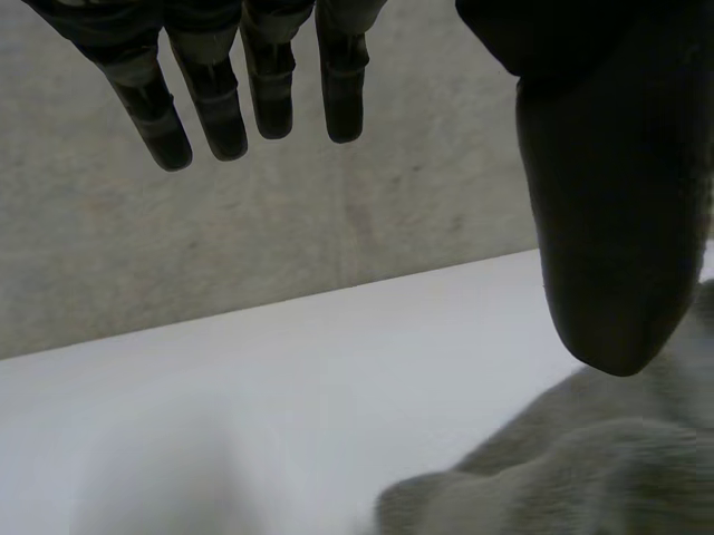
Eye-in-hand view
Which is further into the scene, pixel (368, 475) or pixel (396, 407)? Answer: Pixel (396, 407).
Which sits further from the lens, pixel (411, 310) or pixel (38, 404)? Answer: Pixel (411, 310).
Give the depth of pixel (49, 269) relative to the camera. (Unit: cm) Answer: 50.9 cm.
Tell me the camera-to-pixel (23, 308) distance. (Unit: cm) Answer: 50.8 cm.
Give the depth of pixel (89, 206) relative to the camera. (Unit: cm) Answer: 51.2 cm.
